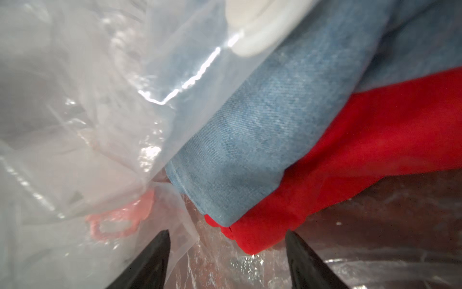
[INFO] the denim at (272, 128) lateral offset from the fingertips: Right by 2.4 centimetres
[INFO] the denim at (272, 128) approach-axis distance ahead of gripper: 2.1 centimetres
